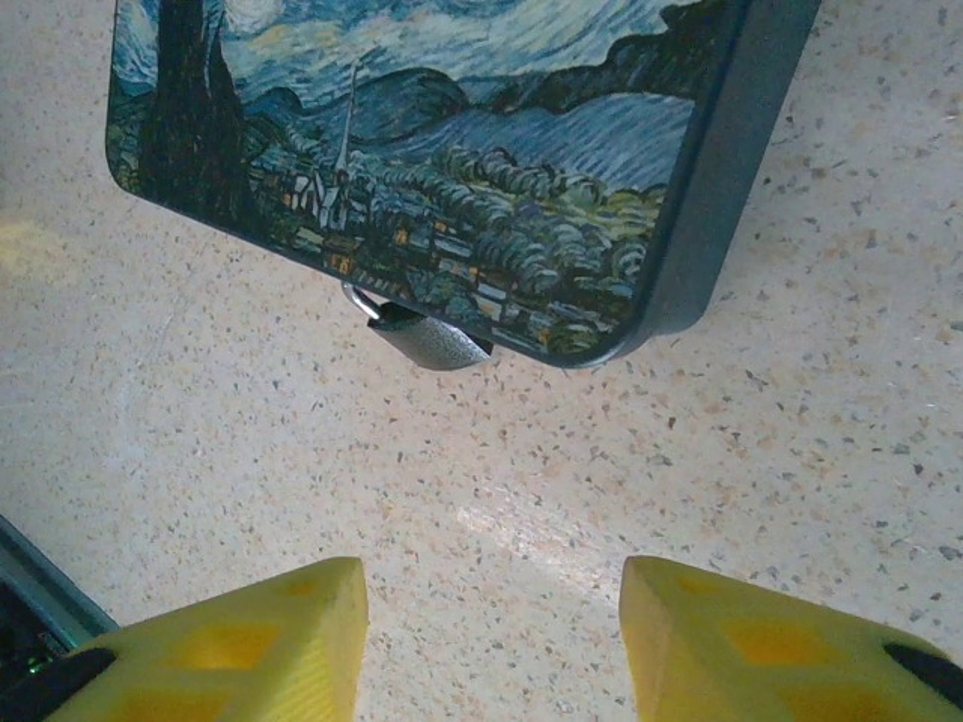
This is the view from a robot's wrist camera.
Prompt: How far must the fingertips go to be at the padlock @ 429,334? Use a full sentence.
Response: Measured from the fingertips, the padlock @ 429,334 is 10.2 cm away.

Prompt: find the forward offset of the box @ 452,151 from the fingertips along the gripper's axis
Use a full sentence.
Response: Projected onto the approach axis, the distance from the fingertips to the box @ 452,151 comes to 5.3 cm.

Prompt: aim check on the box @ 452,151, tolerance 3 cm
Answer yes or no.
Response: No

